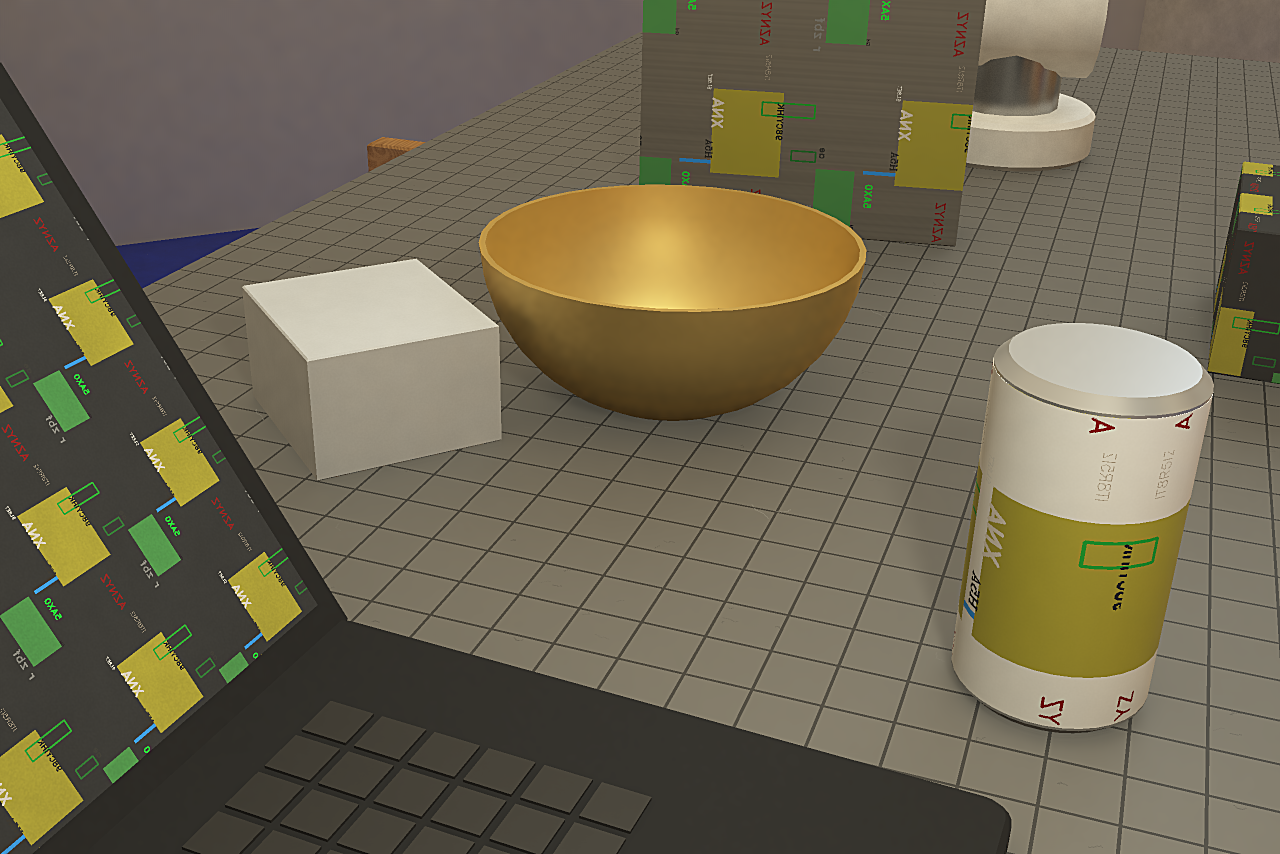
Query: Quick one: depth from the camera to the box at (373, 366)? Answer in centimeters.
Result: roughly 61.0 centimetres
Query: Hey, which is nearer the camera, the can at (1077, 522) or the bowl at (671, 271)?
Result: the can
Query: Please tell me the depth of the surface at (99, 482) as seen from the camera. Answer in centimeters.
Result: roughly 44.3 centimetres
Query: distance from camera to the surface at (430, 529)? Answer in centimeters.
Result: roughly 58.5 centimetres
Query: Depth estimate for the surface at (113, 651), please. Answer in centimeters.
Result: roughly 42.7 centimetres
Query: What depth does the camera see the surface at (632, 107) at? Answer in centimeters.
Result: roughly 122.5 centimetres
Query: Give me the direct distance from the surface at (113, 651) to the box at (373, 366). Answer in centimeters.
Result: roughly 20.9 centimetres
